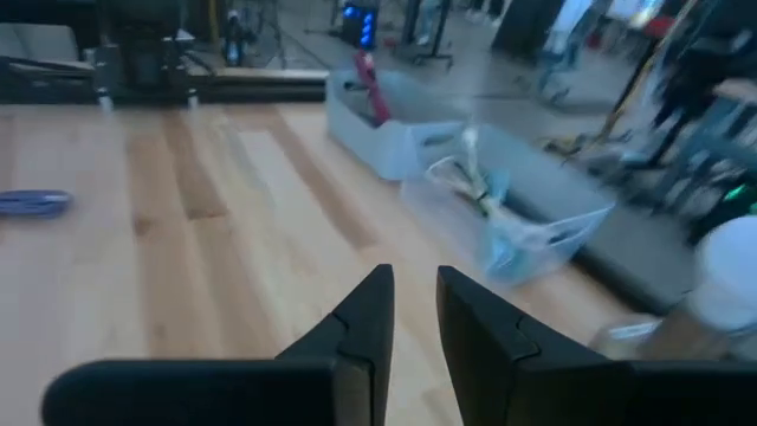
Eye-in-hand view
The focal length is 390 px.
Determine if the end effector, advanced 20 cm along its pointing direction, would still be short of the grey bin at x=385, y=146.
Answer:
Yep
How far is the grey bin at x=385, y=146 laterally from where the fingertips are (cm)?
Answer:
Best guess: 0.7 cm left.
